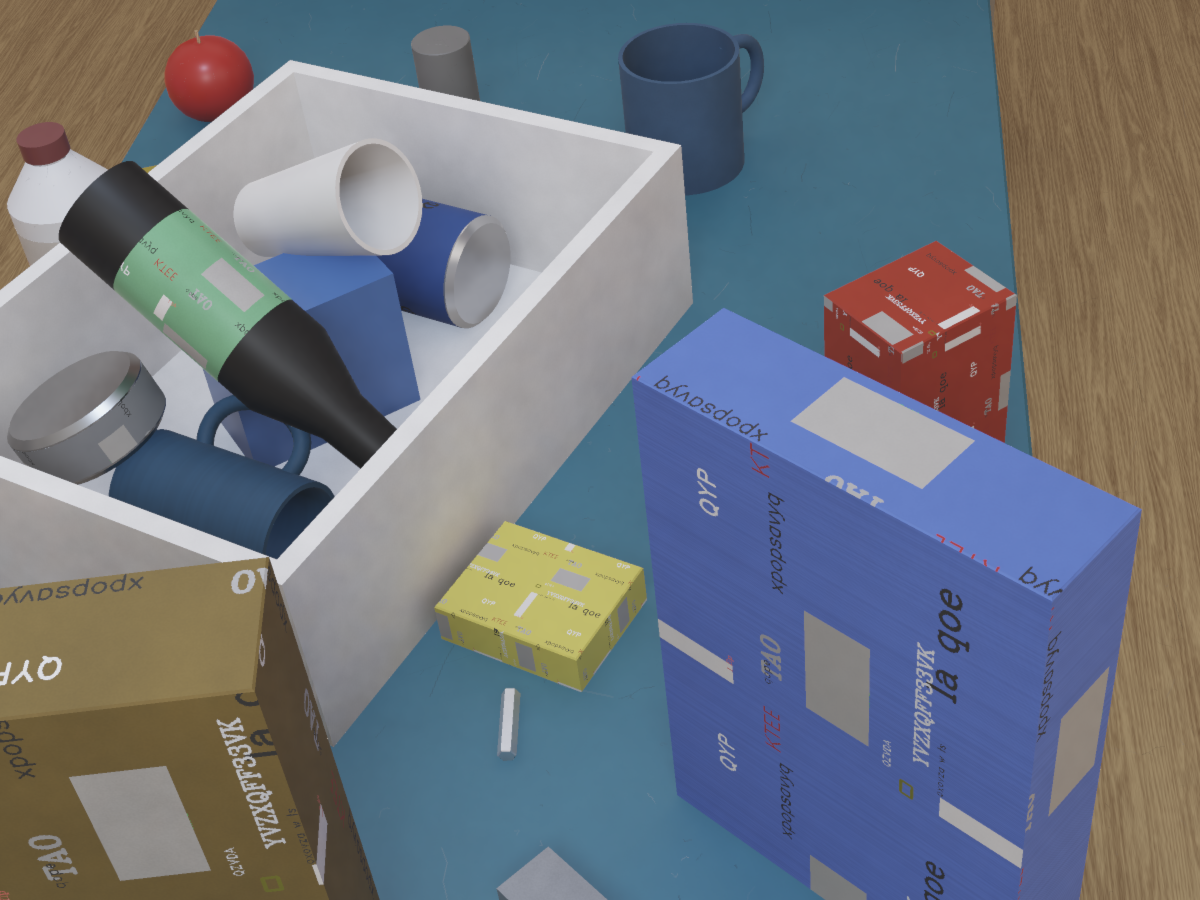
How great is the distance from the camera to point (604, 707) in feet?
2.865

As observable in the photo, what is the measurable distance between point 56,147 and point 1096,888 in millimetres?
1175

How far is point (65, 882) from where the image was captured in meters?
0.581

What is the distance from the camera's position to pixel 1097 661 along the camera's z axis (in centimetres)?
60.9

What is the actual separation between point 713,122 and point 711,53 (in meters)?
0.069

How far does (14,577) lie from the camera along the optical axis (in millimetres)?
937

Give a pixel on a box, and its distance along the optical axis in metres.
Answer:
(542, 605), 0.894 metres

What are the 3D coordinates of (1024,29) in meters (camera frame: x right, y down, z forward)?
(0.711, -0.704, 2.866)

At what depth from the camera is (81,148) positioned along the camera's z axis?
9.431 ft

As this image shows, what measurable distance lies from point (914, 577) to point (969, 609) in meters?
0.023

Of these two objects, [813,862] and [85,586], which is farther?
[813,862]

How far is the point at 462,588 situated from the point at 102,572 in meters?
0.185

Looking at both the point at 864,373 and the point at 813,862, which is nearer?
the point at 813,862

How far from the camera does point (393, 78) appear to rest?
1.374 meters

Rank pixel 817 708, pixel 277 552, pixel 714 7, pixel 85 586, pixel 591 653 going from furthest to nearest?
pixel 714 7
pixel 277 552
pixel 591 653
pixel 817 708
pixel 85 586

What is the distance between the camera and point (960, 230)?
1148mm

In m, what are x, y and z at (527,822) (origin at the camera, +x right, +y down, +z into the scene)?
(-0.035, 0.180, 0.825)

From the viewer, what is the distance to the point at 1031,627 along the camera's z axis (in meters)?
0.563
